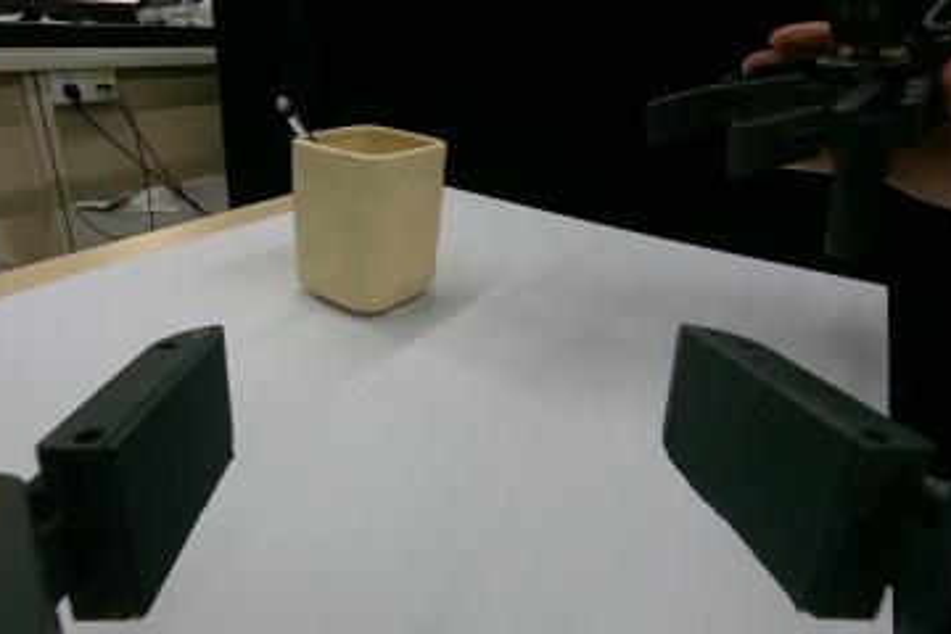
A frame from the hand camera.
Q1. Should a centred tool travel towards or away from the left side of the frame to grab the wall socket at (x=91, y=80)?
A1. Towards.

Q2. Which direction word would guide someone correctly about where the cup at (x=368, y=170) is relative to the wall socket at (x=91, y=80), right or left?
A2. Right.

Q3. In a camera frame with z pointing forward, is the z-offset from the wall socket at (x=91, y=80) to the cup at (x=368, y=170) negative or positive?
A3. Negative.

